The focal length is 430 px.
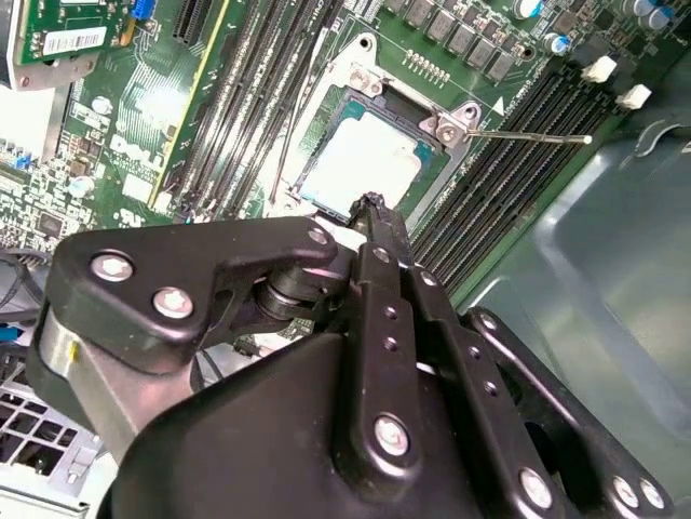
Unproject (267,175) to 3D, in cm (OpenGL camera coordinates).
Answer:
(-3.8, 4.0, -21.4)

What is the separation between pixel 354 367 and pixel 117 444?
4.0 centimetres

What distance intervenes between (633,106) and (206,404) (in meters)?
0.200

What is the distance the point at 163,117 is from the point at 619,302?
8.35 inches

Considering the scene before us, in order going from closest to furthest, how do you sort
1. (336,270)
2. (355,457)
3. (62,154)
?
(355,457) < (336,270) < (62,154)

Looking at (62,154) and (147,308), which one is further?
(62,154)

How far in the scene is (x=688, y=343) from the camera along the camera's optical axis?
13.3 centimetres

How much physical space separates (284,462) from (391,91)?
0.559 ft

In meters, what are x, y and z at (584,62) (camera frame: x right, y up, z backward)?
(0.096, 0.077, -0.168)

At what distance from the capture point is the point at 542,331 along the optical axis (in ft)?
0.616

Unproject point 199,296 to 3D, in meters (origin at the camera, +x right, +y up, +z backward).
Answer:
(-0.026, -0.007, -0.077)

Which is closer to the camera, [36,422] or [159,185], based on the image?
[159,185]

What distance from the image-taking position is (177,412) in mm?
61

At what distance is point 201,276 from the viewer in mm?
81

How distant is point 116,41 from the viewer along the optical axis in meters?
0.168

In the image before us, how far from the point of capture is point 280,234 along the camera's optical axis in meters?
0.109

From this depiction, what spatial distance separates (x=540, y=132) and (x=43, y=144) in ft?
0.766

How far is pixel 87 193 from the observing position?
0.221 metres

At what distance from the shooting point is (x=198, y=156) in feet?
0.676

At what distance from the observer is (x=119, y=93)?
0.647 feet

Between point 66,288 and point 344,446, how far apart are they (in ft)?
0.163

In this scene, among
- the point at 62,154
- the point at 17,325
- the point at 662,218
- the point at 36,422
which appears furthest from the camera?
the point at 17,325

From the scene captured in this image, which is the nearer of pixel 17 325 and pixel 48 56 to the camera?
pixel 48 56
